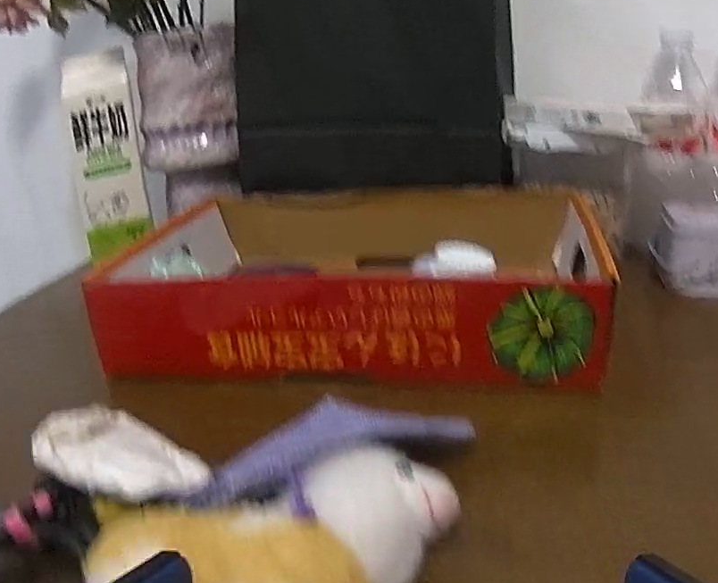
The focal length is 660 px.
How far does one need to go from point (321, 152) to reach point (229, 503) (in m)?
0.44

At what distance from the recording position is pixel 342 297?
369 mm

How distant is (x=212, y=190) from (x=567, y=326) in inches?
17.22

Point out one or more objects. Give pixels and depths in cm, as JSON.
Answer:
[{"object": "plush toy", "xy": [303, 545], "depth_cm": 18.2}]

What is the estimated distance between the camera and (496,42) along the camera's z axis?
51.5cm

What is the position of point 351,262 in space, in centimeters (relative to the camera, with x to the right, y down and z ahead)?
(-0.7, -2.7, 60.4)

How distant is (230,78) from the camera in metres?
0.63

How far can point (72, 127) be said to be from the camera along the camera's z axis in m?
0.63

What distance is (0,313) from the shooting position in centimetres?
60.1

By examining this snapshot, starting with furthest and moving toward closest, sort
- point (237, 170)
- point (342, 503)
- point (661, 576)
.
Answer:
point (237, 170) > point (342, 503) > point (661, 576)

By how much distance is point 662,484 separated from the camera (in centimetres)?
27.9

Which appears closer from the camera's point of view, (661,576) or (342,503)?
(661,576)

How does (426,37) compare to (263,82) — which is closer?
(426,37)

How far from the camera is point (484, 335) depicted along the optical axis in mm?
362

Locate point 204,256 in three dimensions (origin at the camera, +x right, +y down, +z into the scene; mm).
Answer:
(-134, -32, 566)

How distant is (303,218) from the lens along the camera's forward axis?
59.8 cm

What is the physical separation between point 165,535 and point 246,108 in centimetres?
50.0

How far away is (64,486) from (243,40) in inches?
18.17
